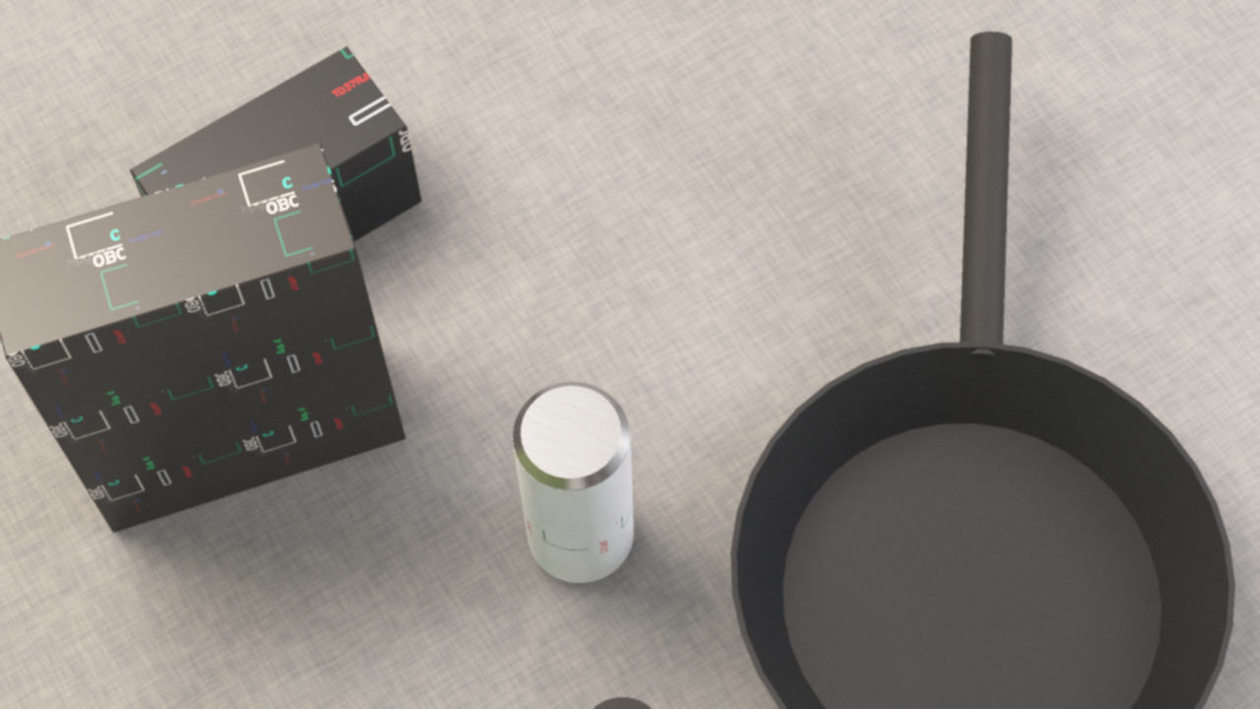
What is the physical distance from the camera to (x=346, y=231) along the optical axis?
0.998m

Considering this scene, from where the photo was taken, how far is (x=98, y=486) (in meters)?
1.114

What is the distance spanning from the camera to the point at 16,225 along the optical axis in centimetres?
124.2

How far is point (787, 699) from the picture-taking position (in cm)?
108.5

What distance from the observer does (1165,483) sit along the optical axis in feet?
3.736

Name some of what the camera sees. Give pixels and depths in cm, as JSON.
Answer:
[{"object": "can", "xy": [575, 481], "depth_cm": 103.2}]

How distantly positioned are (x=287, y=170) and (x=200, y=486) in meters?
0.213

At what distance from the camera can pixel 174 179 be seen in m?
1.160

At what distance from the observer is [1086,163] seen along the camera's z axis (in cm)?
124.9

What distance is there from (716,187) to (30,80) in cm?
38.5

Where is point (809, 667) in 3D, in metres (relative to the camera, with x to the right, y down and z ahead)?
(0.088, 0.152, 1.128)

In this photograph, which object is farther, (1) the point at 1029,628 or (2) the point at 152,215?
(1) the point at 1029,628

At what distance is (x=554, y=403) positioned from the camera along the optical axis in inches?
41.22

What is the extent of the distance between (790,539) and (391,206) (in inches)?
10.93

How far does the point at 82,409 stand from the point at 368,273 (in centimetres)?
22.7

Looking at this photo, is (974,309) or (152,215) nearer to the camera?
(152,215)

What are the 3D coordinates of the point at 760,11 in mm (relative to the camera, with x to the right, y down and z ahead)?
(73, -192, 1293)
